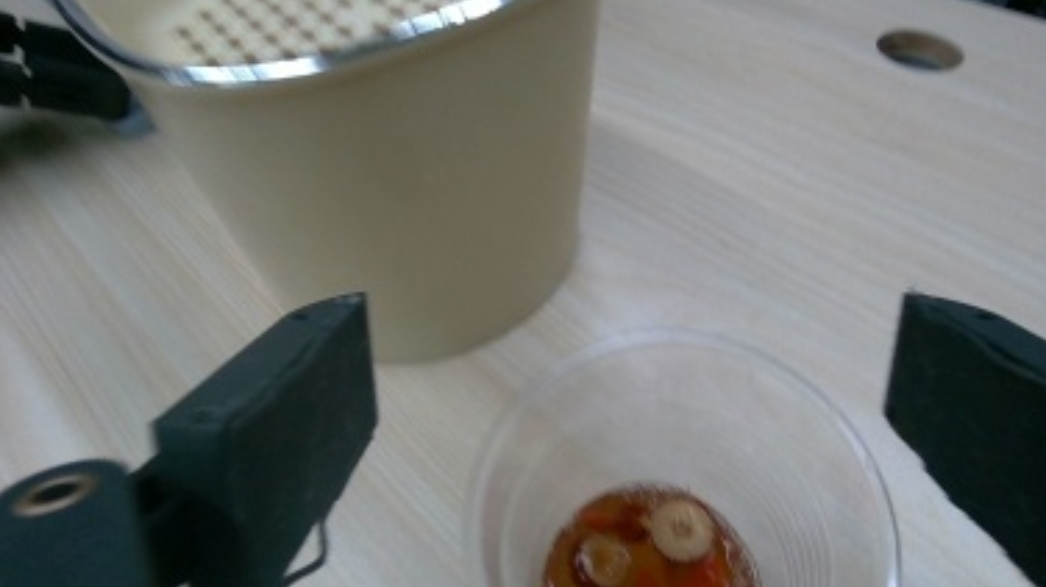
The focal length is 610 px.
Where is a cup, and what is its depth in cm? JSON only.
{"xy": [671, 410], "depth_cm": 21.5}
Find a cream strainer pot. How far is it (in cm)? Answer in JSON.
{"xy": [357, 76], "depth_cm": 13.3}
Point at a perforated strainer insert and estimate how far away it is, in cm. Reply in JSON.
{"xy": [304, 6], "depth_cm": 19.8}
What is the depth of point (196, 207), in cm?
29.0
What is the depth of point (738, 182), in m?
0.29
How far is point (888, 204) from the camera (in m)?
0.28
